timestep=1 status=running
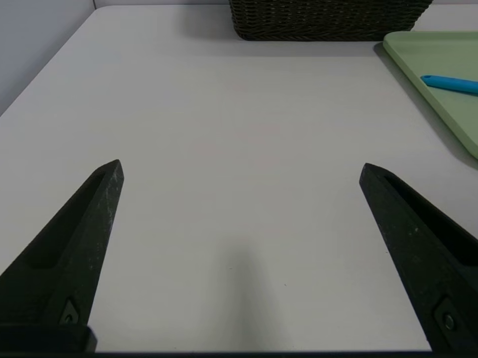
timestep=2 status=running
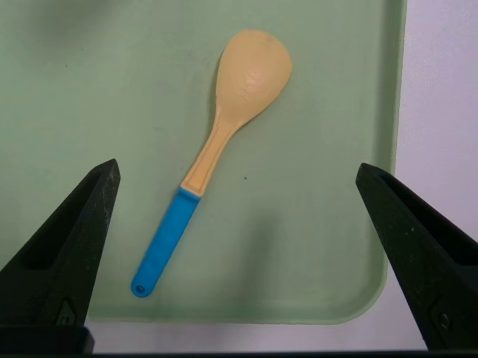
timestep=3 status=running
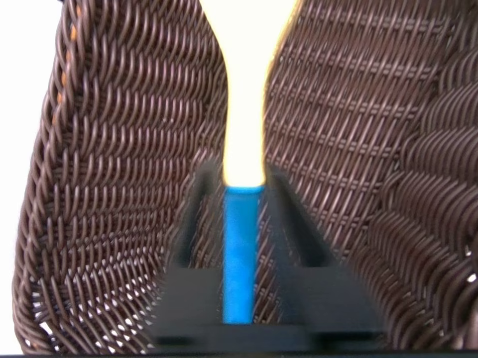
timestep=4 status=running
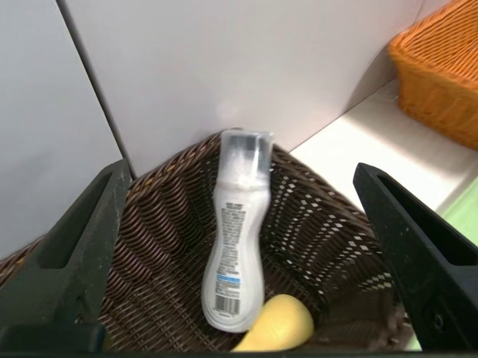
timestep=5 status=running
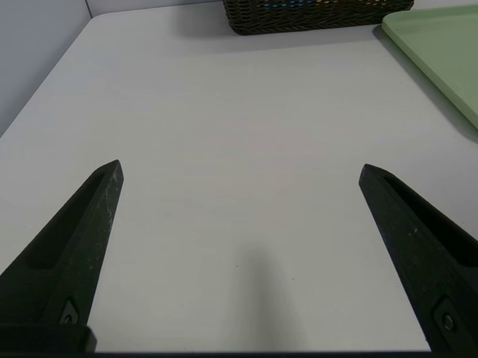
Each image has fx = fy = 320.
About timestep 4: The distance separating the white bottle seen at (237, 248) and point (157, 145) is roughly 10.3 centimetres.
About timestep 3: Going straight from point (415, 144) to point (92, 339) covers 21.6 centimetres.
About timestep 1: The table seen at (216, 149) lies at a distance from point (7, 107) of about 24.7 centimetres.
